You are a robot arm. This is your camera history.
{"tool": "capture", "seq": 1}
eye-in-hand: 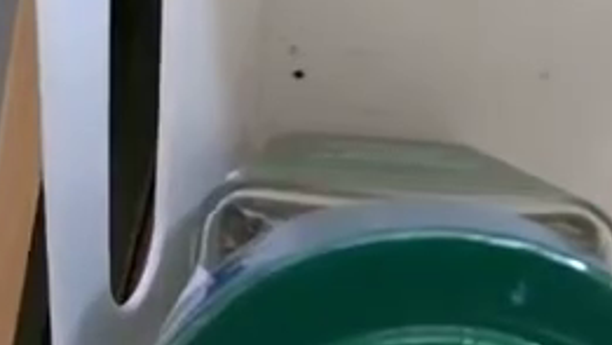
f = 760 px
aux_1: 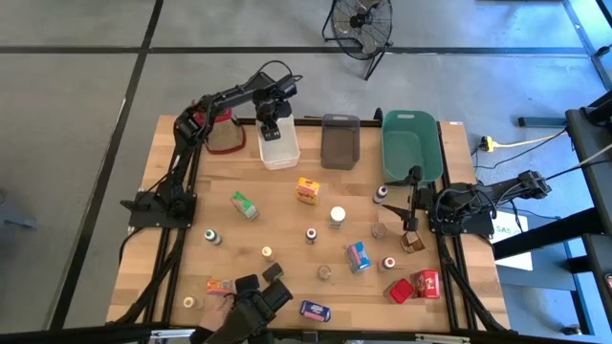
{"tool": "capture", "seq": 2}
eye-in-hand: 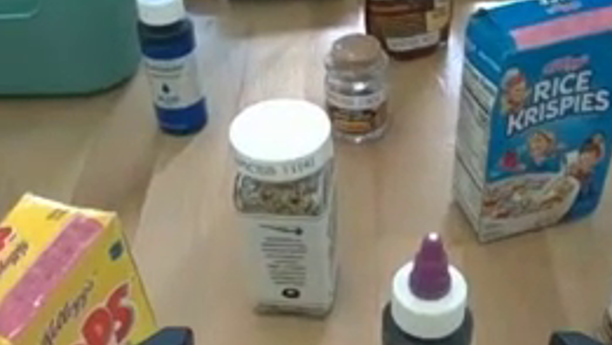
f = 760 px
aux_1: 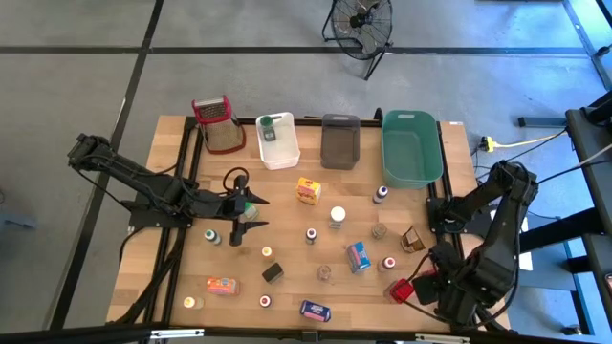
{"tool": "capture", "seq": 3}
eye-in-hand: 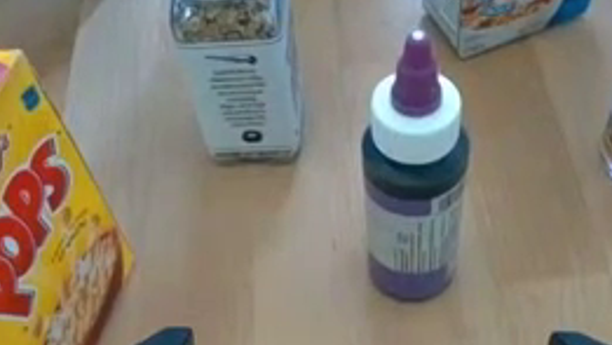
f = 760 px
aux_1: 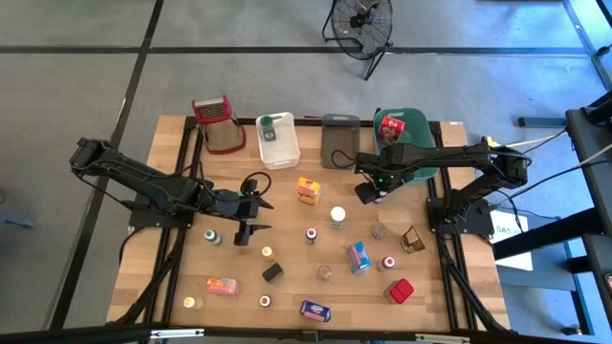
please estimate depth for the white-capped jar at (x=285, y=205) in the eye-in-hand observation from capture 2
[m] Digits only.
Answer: 0.340
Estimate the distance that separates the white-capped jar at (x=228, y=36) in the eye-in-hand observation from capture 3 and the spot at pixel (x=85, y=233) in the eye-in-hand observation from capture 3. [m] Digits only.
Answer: 0.091
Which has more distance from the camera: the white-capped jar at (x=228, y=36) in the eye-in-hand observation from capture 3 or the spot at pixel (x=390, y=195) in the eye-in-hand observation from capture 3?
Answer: white-capped jar at (x=228, y=36) in the eye-in-hand observation from capture 3
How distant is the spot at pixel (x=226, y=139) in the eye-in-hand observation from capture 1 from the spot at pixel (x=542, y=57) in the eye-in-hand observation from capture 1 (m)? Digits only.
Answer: 0.061
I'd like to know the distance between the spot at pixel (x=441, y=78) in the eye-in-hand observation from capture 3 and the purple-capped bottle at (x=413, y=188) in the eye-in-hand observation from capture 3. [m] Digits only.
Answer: 0.035
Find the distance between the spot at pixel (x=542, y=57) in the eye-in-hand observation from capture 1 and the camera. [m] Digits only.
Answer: 0.143
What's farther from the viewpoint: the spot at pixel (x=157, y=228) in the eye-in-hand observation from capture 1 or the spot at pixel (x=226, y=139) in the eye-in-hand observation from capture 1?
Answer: spot at pixel (x=226, y=139) in the eye-in-hand observation from capture 1
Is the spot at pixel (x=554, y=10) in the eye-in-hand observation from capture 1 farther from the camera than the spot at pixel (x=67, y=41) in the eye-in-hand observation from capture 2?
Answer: no
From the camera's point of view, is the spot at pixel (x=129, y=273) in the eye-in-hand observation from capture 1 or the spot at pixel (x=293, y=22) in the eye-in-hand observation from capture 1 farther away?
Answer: spot at pixel (x=293, y=22) in the eye-in-hand observation from capture 1
